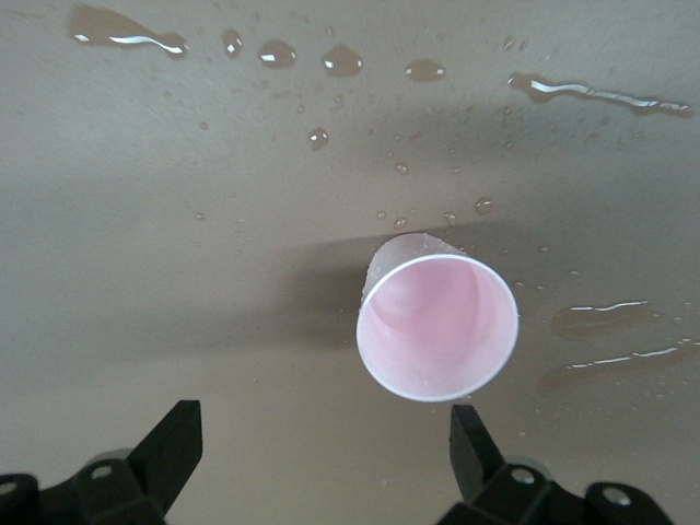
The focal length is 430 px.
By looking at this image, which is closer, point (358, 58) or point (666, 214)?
point (358, 58)

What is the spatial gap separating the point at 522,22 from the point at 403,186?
11.0 cm

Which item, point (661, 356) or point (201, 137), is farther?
point (661, 356)

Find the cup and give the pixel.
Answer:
(438, 327)

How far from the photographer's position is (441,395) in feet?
0.715

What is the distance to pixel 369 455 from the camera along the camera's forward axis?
1.080 ft

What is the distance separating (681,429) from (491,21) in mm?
330

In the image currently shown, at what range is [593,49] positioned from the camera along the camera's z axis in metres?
0.238

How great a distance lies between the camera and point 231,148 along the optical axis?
0.827ft

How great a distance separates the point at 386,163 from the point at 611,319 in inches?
7.59

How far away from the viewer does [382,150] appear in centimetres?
25.4

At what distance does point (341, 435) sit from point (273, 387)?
2.59 inches

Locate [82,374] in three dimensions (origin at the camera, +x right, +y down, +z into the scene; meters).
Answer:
(-0.194, 0.077, 0.301)

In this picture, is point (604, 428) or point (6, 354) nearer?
point (6, 354)

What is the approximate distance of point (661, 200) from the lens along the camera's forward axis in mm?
267

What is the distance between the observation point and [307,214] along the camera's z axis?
26.6cm

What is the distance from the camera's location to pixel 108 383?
304 millimetres

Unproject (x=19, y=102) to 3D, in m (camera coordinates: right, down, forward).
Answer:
(-0.192, -0.095, 0.241)
